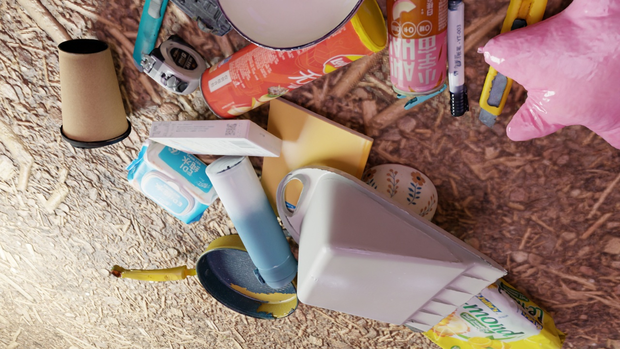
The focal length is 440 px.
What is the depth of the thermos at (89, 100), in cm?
60.8
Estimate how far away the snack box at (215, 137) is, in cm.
58.6
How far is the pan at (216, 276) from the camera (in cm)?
81.3
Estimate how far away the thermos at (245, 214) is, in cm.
66.6
